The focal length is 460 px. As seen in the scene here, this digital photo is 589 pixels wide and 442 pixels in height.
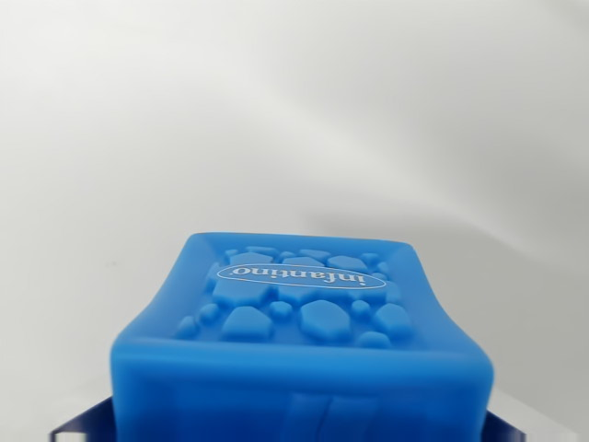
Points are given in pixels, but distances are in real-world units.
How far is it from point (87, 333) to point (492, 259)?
0.498 ft

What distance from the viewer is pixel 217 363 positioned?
0.222ft

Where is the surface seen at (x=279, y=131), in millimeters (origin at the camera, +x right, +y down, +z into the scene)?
(-7, -30, 155)

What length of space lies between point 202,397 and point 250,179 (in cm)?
10.0

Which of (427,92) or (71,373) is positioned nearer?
(427,92)

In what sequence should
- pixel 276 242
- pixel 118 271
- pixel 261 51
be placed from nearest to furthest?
1. pixel 276 242
2. pixel 261 51
3. pixel 118 271

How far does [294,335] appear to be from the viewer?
0.07m

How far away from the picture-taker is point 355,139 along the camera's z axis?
0.16m

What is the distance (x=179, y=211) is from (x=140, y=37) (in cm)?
5.7

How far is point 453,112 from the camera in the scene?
0.15 meters

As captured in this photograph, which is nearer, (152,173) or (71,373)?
(152,173)

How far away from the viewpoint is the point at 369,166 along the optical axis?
0.16 meters

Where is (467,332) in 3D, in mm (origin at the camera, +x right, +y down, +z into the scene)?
(63, 42, 178)

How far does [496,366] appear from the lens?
0.18m

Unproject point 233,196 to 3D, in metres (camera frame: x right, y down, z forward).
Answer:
(-0.024, -0.009, 0.162)

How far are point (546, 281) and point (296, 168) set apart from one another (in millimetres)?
100

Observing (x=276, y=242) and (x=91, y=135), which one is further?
(x=91, y=135)

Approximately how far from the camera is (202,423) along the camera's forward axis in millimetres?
71

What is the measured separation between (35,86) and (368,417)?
14.5 centimetres

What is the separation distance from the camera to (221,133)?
0.510ft

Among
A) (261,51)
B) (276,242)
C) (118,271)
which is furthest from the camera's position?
(118,271)

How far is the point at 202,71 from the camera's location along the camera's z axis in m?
0.15

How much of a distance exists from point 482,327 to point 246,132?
0.371 ft
